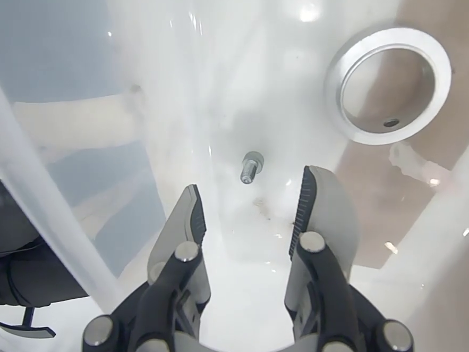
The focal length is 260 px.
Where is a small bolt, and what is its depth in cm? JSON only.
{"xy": [252, 166], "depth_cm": 15.0}
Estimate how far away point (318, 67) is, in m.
0.119
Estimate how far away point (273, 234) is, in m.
0.196
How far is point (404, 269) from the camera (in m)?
0.201
